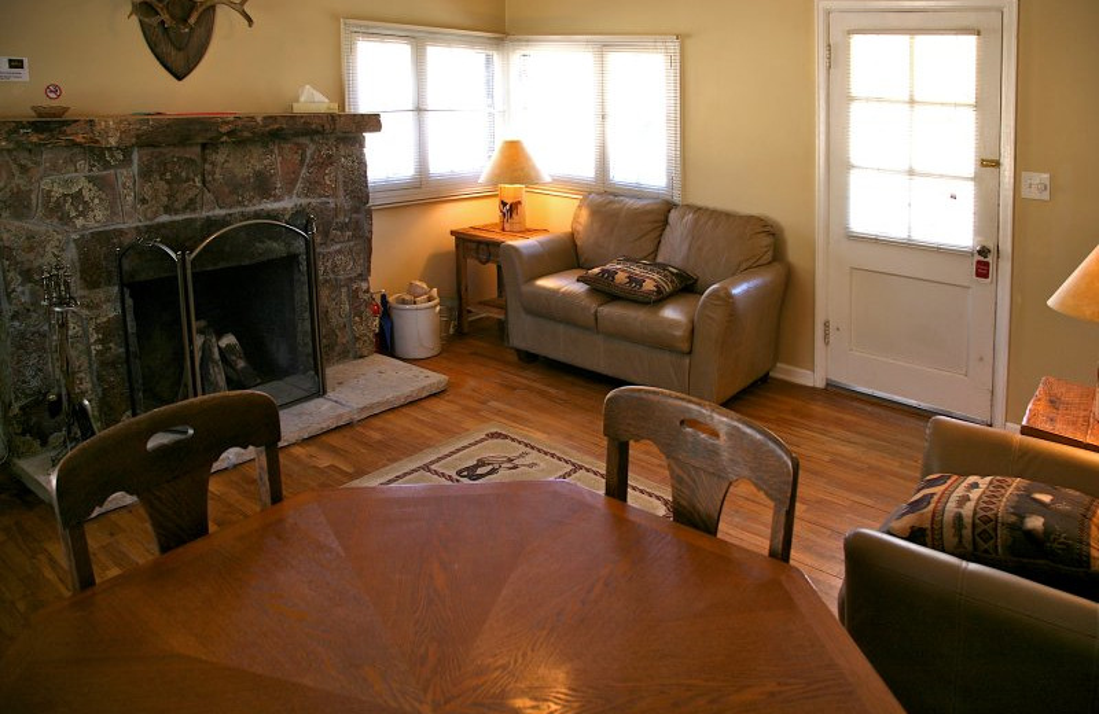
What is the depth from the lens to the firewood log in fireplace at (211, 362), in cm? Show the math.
Opposite edges: (201, 320), (215, 393)
Real size parallel to the image plane ~ 33.9 cm
Apparent size = sqrt((215 - 201)**2 + (393 - 320)**2) = 74 px
Focal length ~ 990 px
Distance from the camera = focal length * real size / apparent size = 990 * 33.9 / 74 = 453.5 cm
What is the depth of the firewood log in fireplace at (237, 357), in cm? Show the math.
Opposite edges: (219, 335), (248, 388)
Real size parallel to the image plane ~ 28.7 cm
Apparent size = sqrt((248 - 219)**2 + (388 - 335)**2) = 60 px
Distance from the camera = focal length * real size / apparent size = 990 * 28.7 / 60 = 473.6 cm
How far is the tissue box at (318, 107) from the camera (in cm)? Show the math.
Opposite edges: (291, 106), (338, 106)
Real size parallel to the image plane ~ 23.5 cm
Apparent size = 338 - 291 = 47 px
Distance from the camera = focal length * real size / apparent size = 990 * 23.5 / 47 = 495.0 cm
